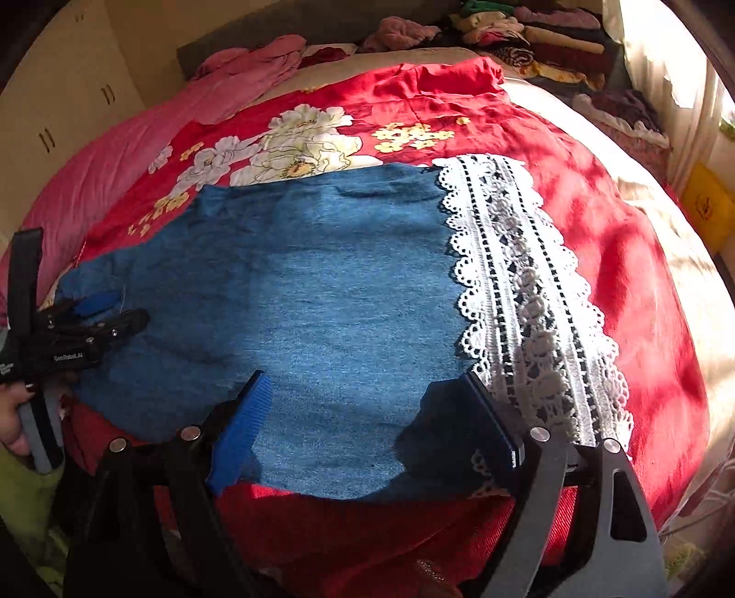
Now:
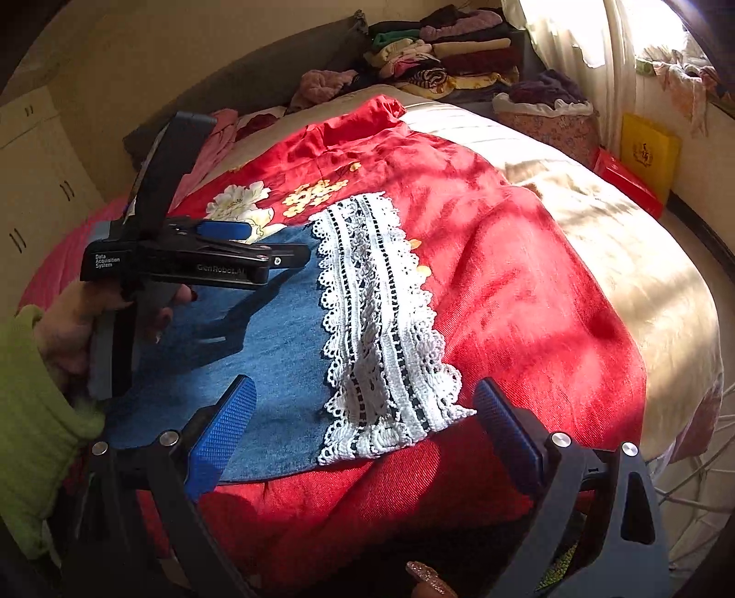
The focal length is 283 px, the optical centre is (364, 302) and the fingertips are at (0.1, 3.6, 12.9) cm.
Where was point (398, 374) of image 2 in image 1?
[588, 415]
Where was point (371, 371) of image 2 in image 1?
[547, 397]
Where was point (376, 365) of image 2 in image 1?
[559, 393]
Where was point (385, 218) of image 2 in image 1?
[530, 193]
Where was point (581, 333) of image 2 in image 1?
[676, 383]
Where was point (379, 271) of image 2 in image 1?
[536, 259]
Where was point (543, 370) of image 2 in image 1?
[664, 414]
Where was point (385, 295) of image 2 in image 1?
[554, 296]
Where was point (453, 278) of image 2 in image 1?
[597, 292]
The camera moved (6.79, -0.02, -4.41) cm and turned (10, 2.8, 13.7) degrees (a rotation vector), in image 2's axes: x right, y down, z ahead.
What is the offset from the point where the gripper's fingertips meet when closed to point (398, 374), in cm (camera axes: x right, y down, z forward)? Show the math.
Match in image 1: (588, 415)
Lens distortion: too large to triangulate
Depth ~ 11.1 cm
Right of the camera = (x - centre x) * depth / focal length = (398 - 364) * 11.1 / 283 = 1.3 cm
Down from the camera = (y - centre y) * depth / focal length = (374 - 302) * 11.1 / 283 = 2.8 cm
Offset = (right, down, depth) - fingertips = (1.3, 2.8, 11.1) - (0.1, 3.6, 12.9) = (1.2, -0.8, -1.8) cm
Would the fingertips close on that exact spot? maybe
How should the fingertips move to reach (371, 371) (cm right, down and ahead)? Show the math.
Match in image 1: (547, 397)
Lens distortion: too large to triangulate
Depth ~ 12.7 cm
Right of the camera = (x - centre x) * depth / focal length = (371 - 364) * 12.7 / 283 = 0.3 cm
Down from the camera = (y - centre y) * depth / focal length = (371 - 302) * 12.7 / 283 = 3.1 cm
Offset = (right, down, depth) - fingertips = (0.3, 3.1, 12.7) - (0.1, 3.6, 12.9) = (0.2, -0.5, -0.2) cm
Would the fingertips close on that exact spot? yes
